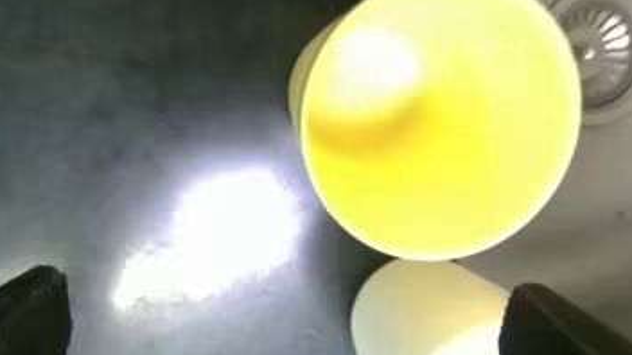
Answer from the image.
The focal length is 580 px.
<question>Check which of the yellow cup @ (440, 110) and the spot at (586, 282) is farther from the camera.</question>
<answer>The spot at (586, 282), I'd say.</answer>
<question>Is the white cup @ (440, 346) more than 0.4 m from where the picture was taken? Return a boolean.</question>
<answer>False</answer>
